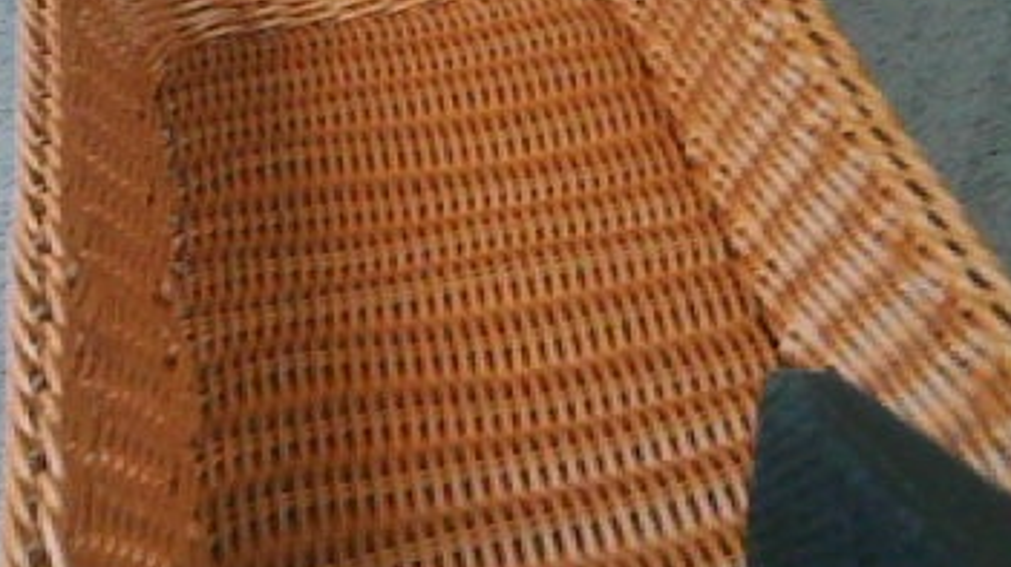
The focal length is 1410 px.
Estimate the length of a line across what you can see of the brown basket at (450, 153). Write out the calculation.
Real size ~ 24.2 cm
Opposite edges: (9, 404), (950, 200)
Size in the image = sqrt((950 - 9)**2 + (404 - 200)**2) = 963 px
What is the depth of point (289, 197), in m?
0.461
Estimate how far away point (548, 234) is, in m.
0.440
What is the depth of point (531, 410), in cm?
39.2
